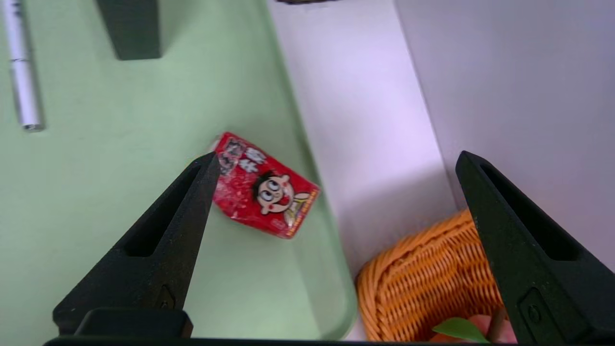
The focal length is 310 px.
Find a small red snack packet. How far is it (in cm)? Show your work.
Position in the image: (265, 196)
Edges: (236, 220), (274, 158)
Span in pixels = sqrt((274 - 236)**2 + (220 - 158)**2) = 73 px
True span ~ 5.6 cm
Distance = focal length * true span / span in pixels = 310 * 5.6 / 73 = 23.8 cm
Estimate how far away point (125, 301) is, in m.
0.060
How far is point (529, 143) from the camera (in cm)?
27.2
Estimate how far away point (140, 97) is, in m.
0.239
